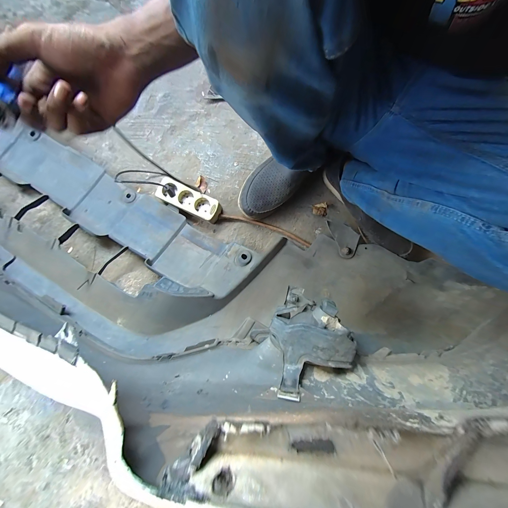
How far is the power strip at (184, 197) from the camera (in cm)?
56.2
